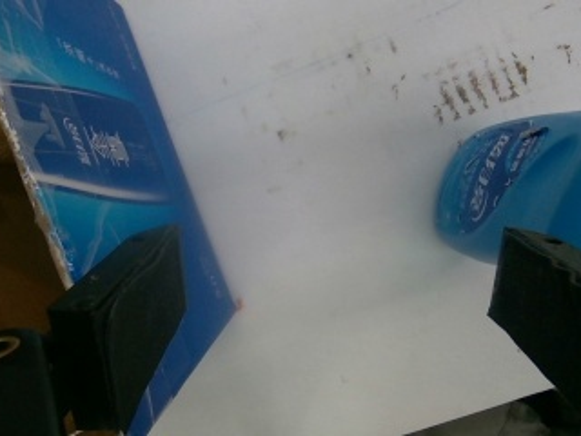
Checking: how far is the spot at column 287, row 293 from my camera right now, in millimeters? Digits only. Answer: 308
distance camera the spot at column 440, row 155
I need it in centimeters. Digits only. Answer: 29.1
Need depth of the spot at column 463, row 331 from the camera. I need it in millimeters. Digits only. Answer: 302
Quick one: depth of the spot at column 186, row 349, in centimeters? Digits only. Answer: 21.2
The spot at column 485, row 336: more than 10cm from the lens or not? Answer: Yes
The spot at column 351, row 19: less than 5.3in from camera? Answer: No
